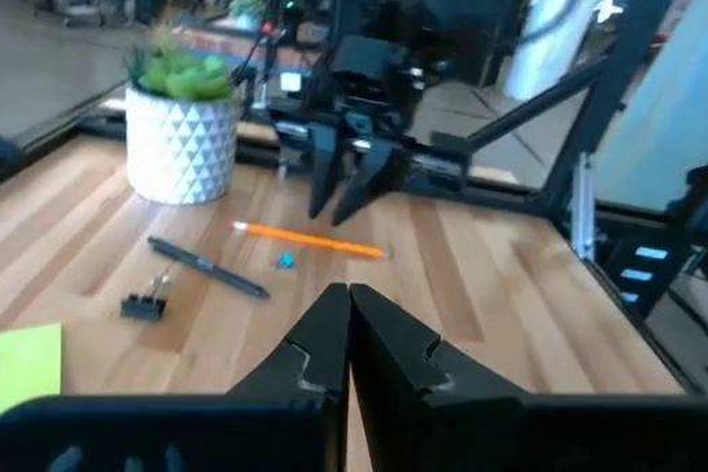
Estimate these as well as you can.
Operator: Is the orange pencil positioned less than 50cm from the arm's fingertips? Format: JSON
Robot: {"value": true}
Operator: Camera view: the dark pen left or right of the gripper? Format: JSON
Robot: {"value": "left"}
Operator: I need to line up with the potted green plant at (183, 106). How far sideways (centimeters)? Roughly is fine. Format: JSON Count right as positive.
Robot: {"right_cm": -15}
Operator: As seen by the hand camera, should the hand move up or down to line up on the potted green plant at (183, 106)? Format: JSON
Robot: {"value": "up"}
